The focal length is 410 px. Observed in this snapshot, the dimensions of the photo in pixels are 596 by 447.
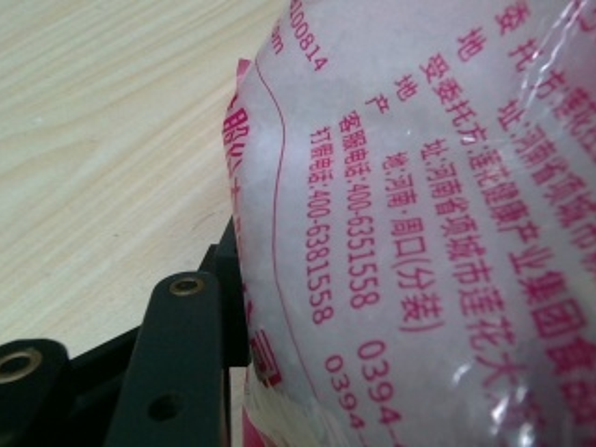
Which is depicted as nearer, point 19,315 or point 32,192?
point 19,315

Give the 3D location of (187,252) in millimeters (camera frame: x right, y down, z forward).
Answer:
(-37, 10, 137)

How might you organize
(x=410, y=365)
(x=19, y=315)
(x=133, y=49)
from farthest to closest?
(x=133, y=49)
(x=19, y=315)
(x=410, y=365)

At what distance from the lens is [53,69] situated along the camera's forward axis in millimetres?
184

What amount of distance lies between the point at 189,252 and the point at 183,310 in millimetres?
65

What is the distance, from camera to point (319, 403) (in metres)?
0.065

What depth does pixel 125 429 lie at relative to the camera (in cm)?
4.9

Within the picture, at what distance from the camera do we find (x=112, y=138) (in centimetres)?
16.3

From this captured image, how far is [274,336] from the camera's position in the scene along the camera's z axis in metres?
0.073

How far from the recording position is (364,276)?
0.067m

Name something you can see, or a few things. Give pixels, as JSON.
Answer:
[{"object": "bulging bag", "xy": [481, 224]}]

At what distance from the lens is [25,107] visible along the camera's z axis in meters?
0.174

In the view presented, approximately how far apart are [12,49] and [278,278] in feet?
0.641

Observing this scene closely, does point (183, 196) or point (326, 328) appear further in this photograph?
point (183, 196)

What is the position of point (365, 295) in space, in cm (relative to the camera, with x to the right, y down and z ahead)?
(1.1, 1.2, 6.5)

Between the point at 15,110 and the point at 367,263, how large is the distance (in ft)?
0.573

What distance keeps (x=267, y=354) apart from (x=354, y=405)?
0.020m

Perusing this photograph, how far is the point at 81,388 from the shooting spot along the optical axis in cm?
6.7
